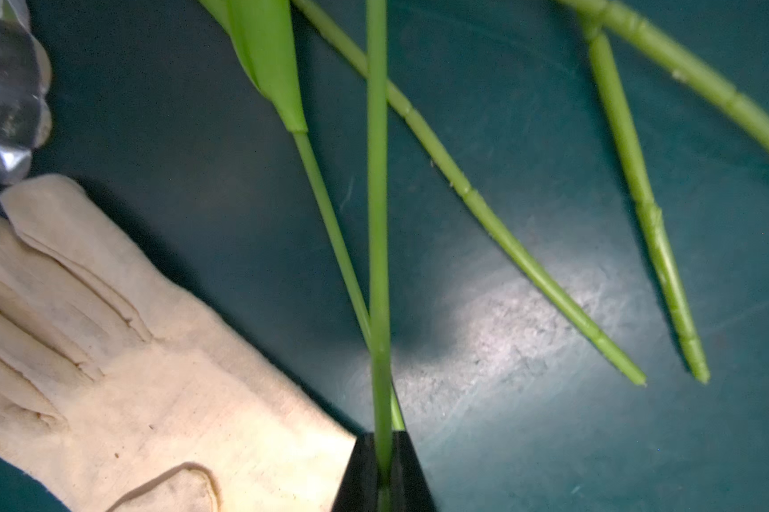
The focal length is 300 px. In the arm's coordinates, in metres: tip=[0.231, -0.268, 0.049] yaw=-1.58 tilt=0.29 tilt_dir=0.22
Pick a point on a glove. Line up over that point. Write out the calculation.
Glove: at (121, 396)
Where the gripper would land: (393, 367)
Offset right in the picture: about -0.124 m
Offset up in the picture: about -0.013 m
Picture right, in the arm's axes = (cos(yaw), sin(yaw)) = (cos(-1.58), sin(-1.58)) = (-0.009, -1.000)
Picture up, in the arm's axes = (-sin(yaw), cos(yaw)) = (1.000, -0.009)
Move = offset right * picture right + offset up * picture up = -0.124 * (-0.009, -1.000) + (-0.013) * (1.000, -0.009) = (-0.012, 0.124) m
Target = tip + move = (0.231, -0.268) + (-0.012, 0.124) = (0.219, -0.144) m
Distance to move = sqrt((-0.012)^2 + 0.124^2) = 0.125 m
Lined up to begin with (within 0.02 m)? 0.125 >= 0.02, so no
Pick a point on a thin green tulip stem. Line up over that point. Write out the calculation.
Thin green tulip stem: at (610, 13)
Where the gripper would land: (393, 367)
Offset right in the picture: about 0.072 m
Offset up in the picture: about 0.124 m
Picture right, in the arm's axes = (cos(yaw), sin(yaw)) = (cos(-1.58), sin(-1.58)) = (-0.009, -1.000)
Picture up, in the arm's axes = (-sin(yaw), cos(yaw)) = (1.000, -0.009)
Move = offset right * picture right + offset up * picture up = 0.072 * (-0.009, -1.000) + 0.124 * (1.000, -0.009) = (0.123, -0.073) m
Target = tip + move = (0.231, -0.268) + (0.123, -0.073) = (0.354, -0.341) m
Distance to move = sqrt(0.123^2 + (-0.073)^2) = 0.143 m
Lined up to begin with (within 0.02 m)? 0.143 >= 0.02, so no
